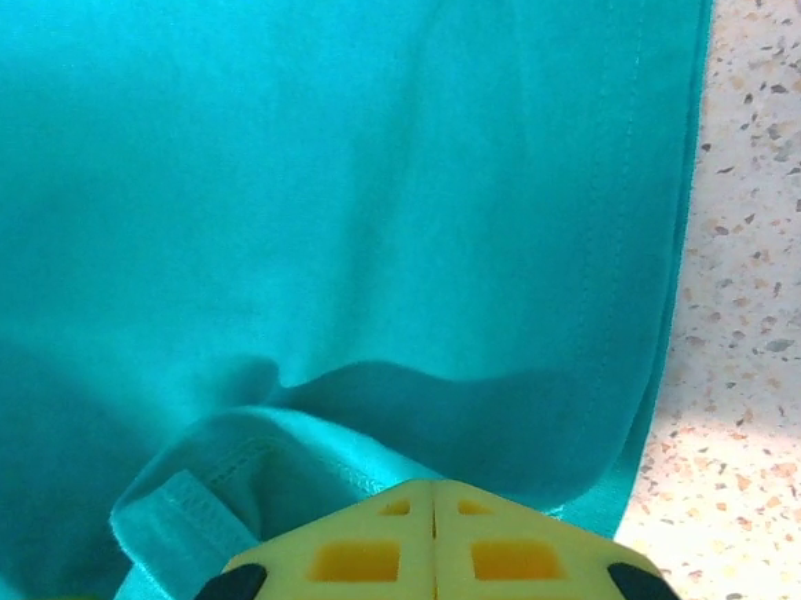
How far ahead of the fingertips is the cloth seen at x=328, y=178, measured along the gripper's pointing direction (inches)?

Looks like 2.2 inches.

Is the cloth seen at x=328, y=178 higher or lower than the gripper's aim point in the wrist camera, and by what distance (inches)?

Target offset 1.7 inches up.

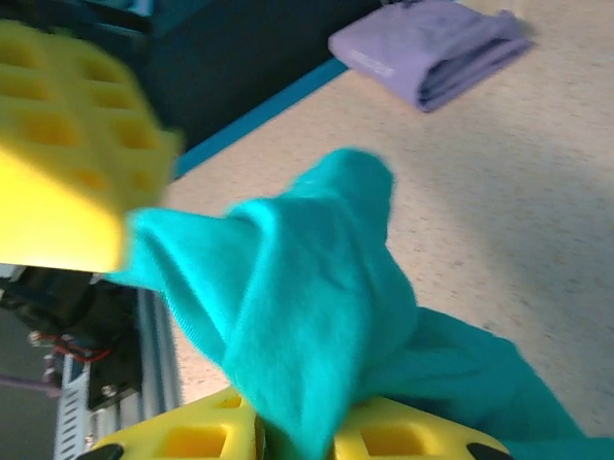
Is the t-shirt seen at x=304, y=309 higher or lower than the gripper's aim point in the wrist camera, and by what distance (inches)?

Target offset 1.2 inches up.

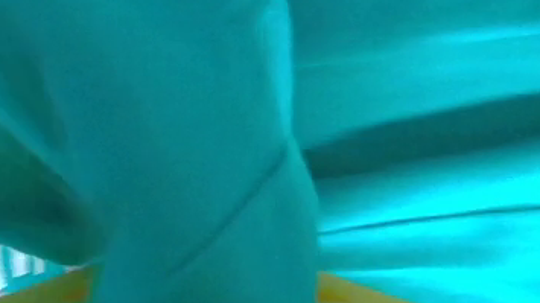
Is the t-shirt seen at x=434, y=15 higher or lower than the gripper's aim point in the wrist camera, and by what distance (inches)?

Target offset 0.6 inches up.

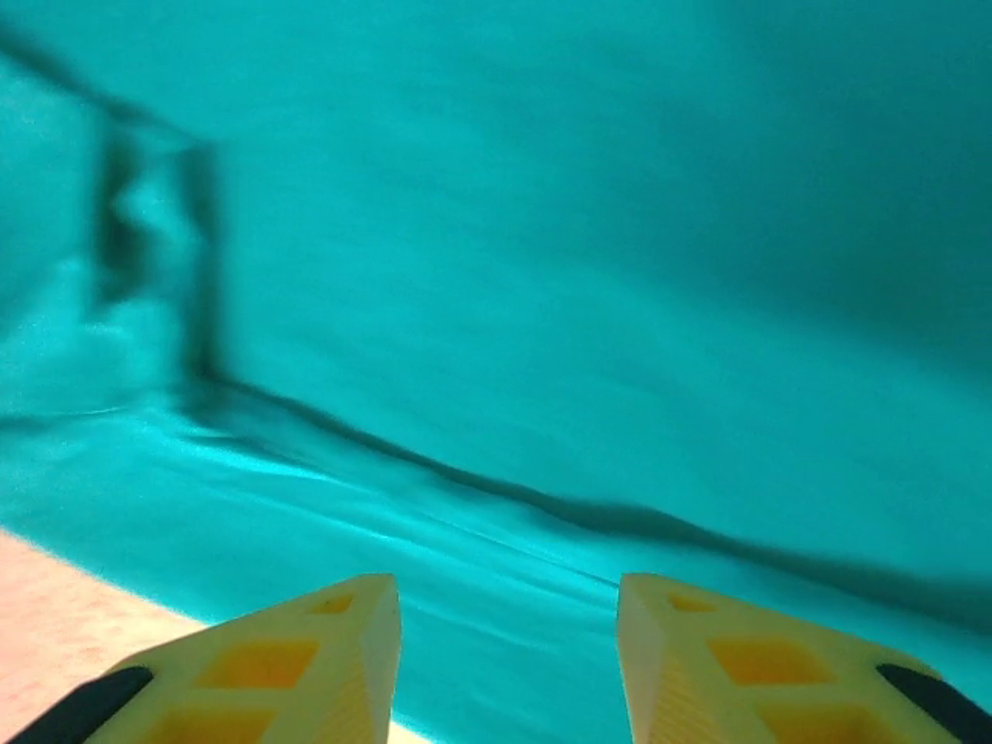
Is the cloth seen at x=591, y=264 higher or lower than the gripper's aim point in the wrist camera, and by what distance (inches)?

Target offset 1.0 inches up.

